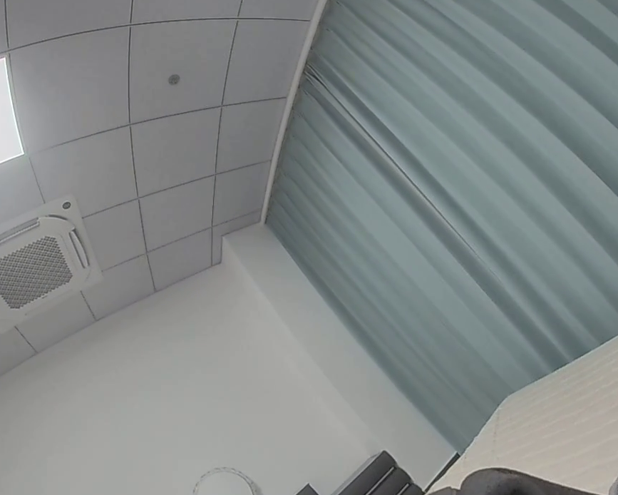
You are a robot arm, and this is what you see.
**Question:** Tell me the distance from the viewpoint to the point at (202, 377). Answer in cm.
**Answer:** 319.7 centimetres.

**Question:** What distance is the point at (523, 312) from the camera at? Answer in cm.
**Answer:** 171.1 centimetres.

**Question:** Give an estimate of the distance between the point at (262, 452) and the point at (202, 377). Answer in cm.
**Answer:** 81.7 centimetres.

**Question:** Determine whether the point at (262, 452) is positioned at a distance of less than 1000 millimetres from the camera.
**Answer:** No.

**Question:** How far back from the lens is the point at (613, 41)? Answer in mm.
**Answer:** 1015 millimetres.

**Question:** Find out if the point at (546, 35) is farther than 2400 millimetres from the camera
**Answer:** No.

